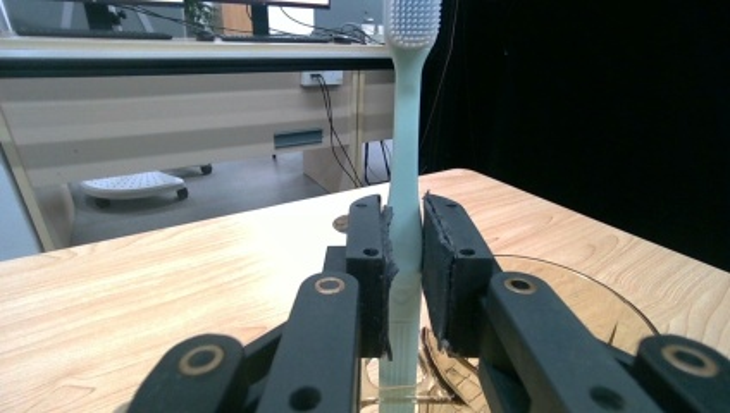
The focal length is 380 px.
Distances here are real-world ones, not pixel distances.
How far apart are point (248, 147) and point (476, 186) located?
1157mm

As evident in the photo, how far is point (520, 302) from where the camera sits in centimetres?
6.7

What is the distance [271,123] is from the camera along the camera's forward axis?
58.66 inches

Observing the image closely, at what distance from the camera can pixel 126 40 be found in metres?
1.287

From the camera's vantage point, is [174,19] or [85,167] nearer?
[85,167]

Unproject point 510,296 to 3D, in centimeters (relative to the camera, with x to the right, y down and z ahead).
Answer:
(2.7, 1.7, 6.8)

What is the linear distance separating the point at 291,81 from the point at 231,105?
251mm

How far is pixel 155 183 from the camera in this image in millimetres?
1810

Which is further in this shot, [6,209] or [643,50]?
[6,209]

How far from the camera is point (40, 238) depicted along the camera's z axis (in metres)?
1.219

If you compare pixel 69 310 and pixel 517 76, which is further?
pixel 517 76

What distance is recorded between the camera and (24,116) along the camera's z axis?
109.2 centimetres

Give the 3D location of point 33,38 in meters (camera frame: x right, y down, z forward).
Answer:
(-1.009, -0.512, 1.131)

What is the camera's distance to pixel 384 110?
173.6 cm

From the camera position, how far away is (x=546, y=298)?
67 millimetres

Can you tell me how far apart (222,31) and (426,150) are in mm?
1049

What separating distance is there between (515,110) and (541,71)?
0.165 metres

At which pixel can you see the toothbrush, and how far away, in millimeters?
(405, 184), 105 millimeters
